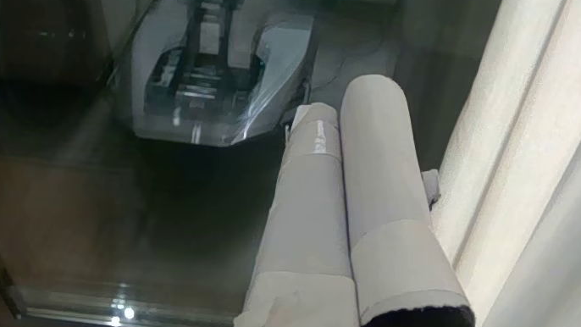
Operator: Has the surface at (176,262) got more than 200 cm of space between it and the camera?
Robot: no
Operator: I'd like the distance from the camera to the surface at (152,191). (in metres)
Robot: approx. 0.861 m
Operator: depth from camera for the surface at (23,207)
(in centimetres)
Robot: approx. 91.5 cm
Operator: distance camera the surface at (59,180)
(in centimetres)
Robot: approx. 84.7 cm
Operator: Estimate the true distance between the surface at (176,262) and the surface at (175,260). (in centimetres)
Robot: approx. 0.6 cm
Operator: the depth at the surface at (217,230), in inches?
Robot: approx. 35.7 in
